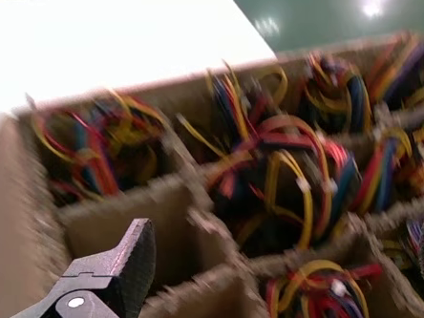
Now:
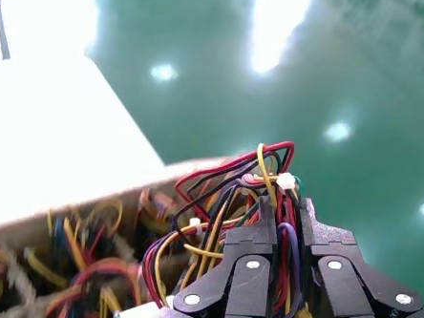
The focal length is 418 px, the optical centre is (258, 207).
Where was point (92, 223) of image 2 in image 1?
[250, 91]
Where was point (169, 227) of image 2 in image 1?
[347, 101]
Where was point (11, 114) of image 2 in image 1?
[138, 25]
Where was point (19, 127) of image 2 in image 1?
[145, 38]
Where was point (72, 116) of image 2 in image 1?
[196, 27]
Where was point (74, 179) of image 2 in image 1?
hidden
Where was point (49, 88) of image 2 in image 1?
[172, 0]
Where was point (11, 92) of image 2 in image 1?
[137, 4]
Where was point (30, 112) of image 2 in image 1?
[155, 23]
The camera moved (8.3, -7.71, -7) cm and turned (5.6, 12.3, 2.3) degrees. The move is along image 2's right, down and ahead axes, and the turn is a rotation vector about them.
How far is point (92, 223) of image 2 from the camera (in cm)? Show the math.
Same point in image 1: (250, 91)
Lens distortion: small
Without the rotation = (250, 91) rotated by (-5.6, -12.3, -2.3) degrees = (156, 134)
Parallax in y = 134 − 223 = -89 px
Pixels from centre = 134 − 207 = -73 px
Depth = (focal length × move down − pixels from centre × move ahead) ÷ parallax = (418 × (-7.71) − (-73) × (-7)) ÷ (-89) = (-3222.78 − 511) ÷ (-89) = -3733.78 ÷ (-89) = 42.0 cm
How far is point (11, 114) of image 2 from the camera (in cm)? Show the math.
Same point in image 1: (138, 25)
Lens distortion: small
Without the rotation = (138, 25) rotated by (-5.6, -12.3, -2.3) degrees = (33, 65)
Parallax in y = 65 − 114 = -49 px
Pixels from centre = 65 − 207 = -142 px
Depth = (focal length × move down − pixels from centre × move ahead) ÷ parallax = (418 × (-7.71) − (-142) × (-7)) ÷ (-49) = (-3222.78 − 994) ÷ (-49) = -4216.78 ÷ (-49) = 86.1 cm
